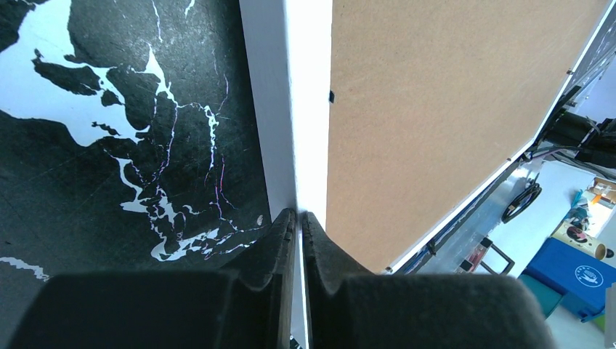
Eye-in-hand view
Input: Of the two, the surface at (155, 80) and the surface at (424, 221), which is closest to the camera?
Output: surface at (155, 80)
Input: Need to know the nearer one: the surface at (518, 257) or the surface at (28, 31).
Output: surface at (28, 31)
Input: What's the camera depth reading for the surface at (452, 181)? I need it in inches. Leave out the unit.
Output: 12.6
Input: Where along the depth axis is the surface at (51, 126), counting from the camera? I need it in inches. Leave out the unit.
Output: 3.4
Input: What's the distance to the surface at (64, 73) from the camera position? I need it in inches. Leave out the unit.
Output: 3.2
Input: Tell me how far it is between the surface at (51, 126) and the surface at (452, 181). I need it in inches. Leave out the unit.
Output: 12.8
